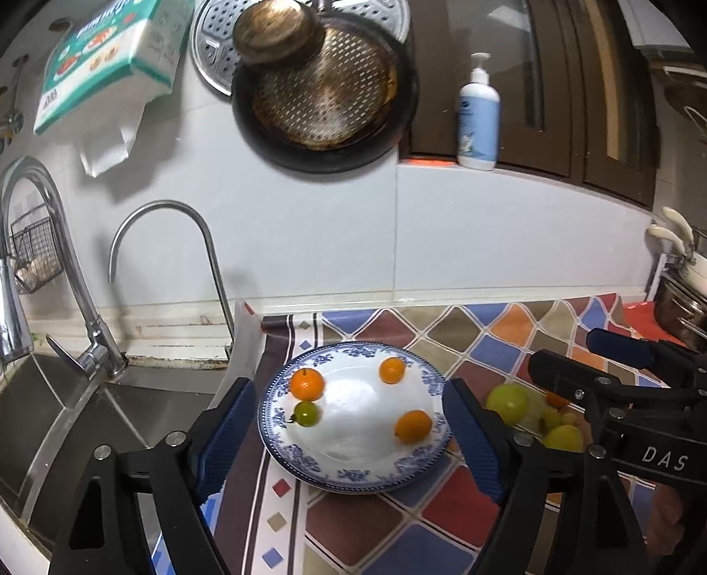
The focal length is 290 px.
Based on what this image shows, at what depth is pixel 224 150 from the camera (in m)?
0.323

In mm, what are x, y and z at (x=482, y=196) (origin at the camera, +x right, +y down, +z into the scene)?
(187, -135, 370)

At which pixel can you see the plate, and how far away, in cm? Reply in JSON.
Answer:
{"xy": [353, 473], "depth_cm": 22.2}

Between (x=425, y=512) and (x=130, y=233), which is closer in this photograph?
(x=425, y=512)

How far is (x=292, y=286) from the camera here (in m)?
0.421

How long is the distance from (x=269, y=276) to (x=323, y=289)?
8.4 centimetres

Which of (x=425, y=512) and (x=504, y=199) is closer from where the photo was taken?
(x=425, y=512)

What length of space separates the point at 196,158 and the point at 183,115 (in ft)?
0.230

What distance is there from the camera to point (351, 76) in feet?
0.836

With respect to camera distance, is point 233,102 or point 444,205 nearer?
point 233,102

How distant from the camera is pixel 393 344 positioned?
41.1 centimetres

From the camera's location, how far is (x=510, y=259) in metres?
0.417

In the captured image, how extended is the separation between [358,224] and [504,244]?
0.762ft

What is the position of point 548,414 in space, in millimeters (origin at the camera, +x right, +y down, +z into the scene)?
(222, 139, 243)

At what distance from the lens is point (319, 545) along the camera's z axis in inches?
6.36

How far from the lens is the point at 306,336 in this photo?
41.9 centimetres

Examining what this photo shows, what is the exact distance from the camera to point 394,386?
33.2cm

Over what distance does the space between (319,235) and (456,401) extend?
326 millimetres
